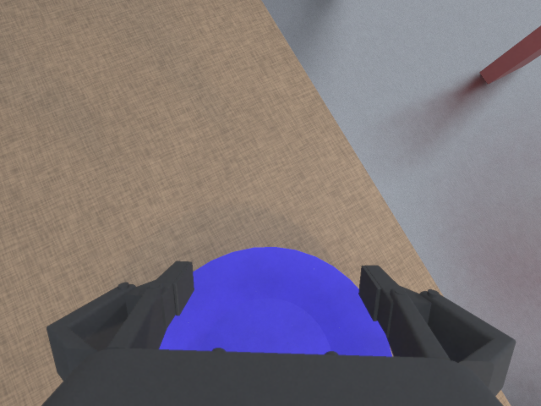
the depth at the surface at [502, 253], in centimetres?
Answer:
101.5 centimetres
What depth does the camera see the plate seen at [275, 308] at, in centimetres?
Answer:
20.7 centimetres
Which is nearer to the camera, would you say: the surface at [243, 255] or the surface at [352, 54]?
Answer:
The surface at [243, 255]
